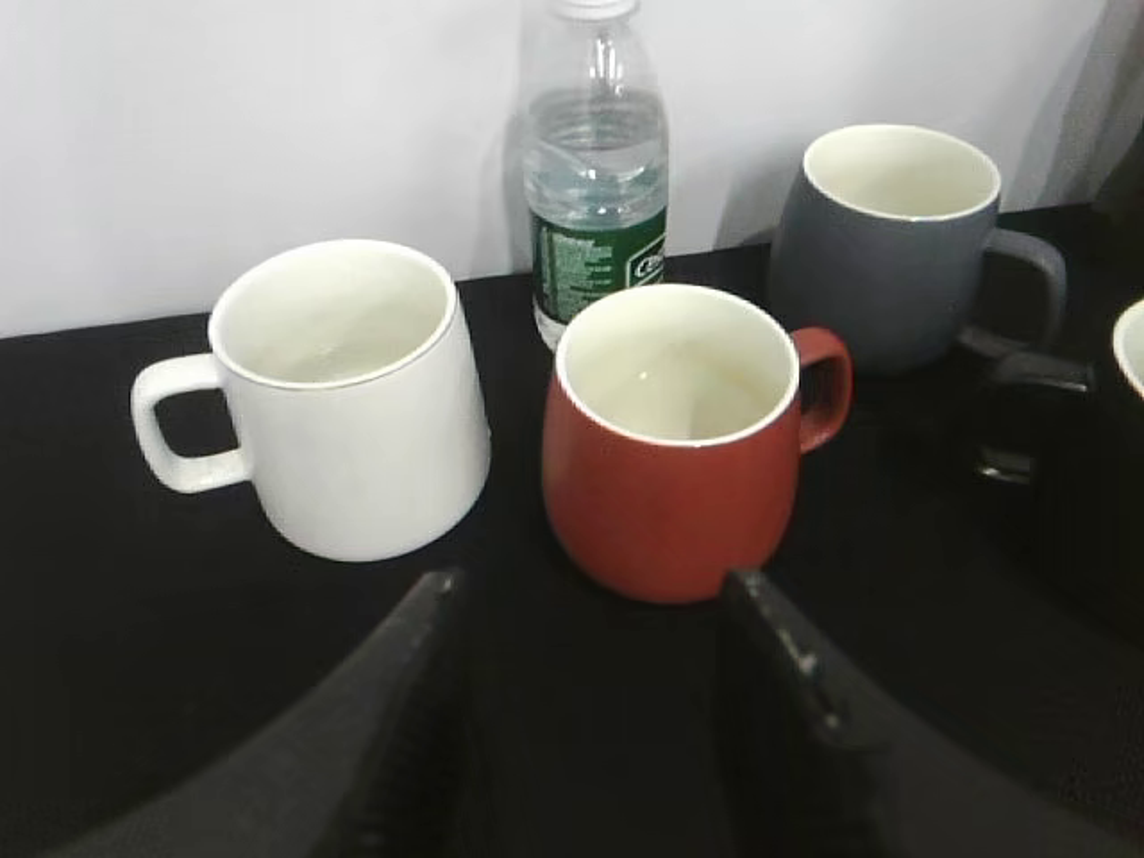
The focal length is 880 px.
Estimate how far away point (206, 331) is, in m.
0.41
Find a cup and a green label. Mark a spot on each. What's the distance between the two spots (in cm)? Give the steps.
Cup: pixel (340, 361), depth ≈ 32.4 cm
Green label: pixel (581, 267), depth ≈ 34.4 cm
Difference across the image ≈ 9.7 cm
Depth difference = 34.4 − 32.4 = 2.0 cm
Distance = √(difference across the image² + depth difference²) = √(9.7² + 2.0²) = 9.9 cm
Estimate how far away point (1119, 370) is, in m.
0.27
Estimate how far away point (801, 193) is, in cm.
35.4
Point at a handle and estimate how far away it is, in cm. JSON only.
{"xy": [176, 376], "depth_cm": 28.6}
